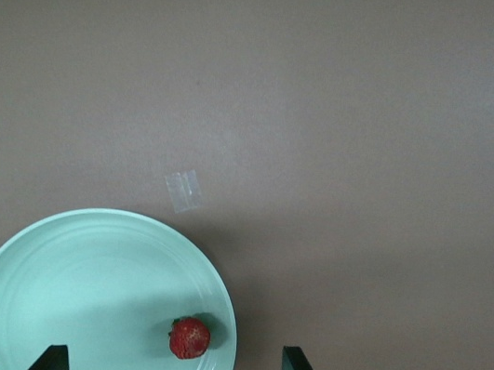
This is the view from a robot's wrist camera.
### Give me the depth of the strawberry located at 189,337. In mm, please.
About 260 mm from the camera.

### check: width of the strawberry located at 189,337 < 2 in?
Yes.

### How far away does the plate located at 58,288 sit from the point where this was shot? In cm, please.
Depth: 28.0 cm.

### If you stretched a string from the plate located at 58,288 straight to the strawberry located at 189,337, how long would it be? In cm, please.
Around 10.9 cm.

